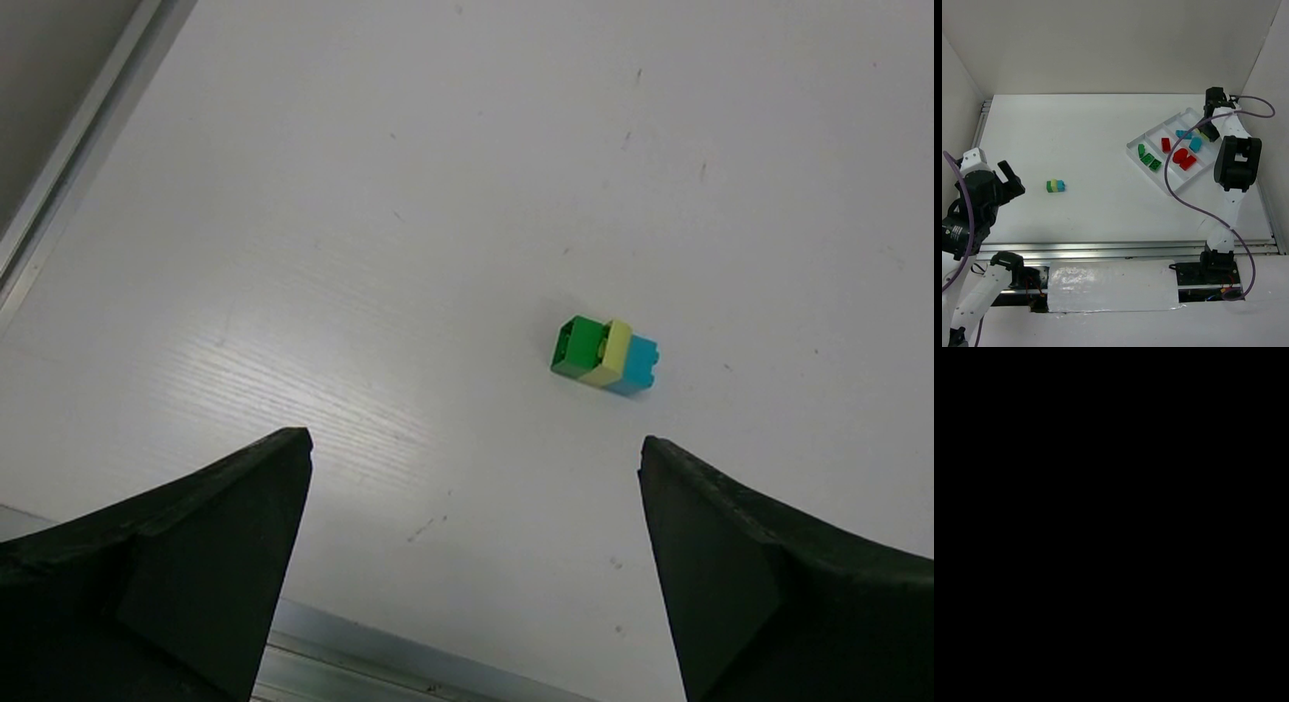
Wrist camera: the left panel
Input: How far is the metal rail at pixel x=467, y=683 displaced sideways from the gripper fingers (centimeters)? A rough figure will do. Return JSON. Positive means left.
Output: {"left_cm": 1}
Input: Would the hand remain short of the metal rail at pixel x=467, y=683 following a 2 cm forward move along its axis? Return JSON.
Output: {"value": false}
